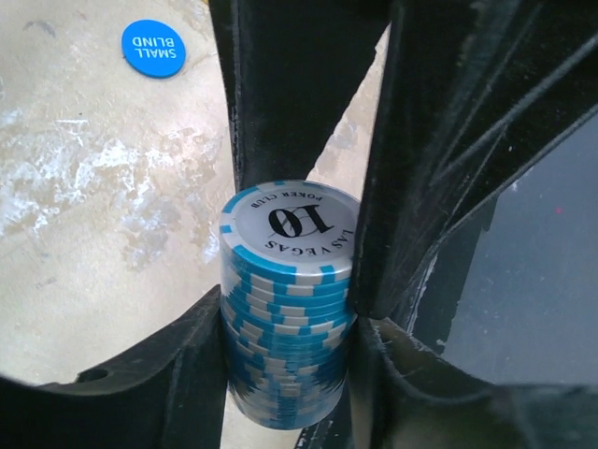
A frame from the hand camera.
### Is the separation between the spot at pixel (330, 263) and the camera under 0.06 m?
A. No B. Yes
A

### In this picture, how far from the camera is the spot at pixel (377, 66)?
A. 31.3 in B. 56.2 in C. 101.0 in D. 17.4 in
D

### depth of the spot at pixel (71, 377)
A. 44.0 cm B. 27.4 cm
B

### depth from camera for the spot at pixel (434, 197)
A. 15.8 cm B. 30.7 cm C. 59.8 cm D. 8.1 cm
D

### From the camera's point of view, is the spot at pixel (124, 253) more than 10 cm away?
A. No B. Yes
B

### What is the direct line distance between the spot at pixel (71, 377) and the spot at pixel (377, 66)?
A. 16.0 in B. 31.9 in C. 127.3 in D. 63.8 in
A

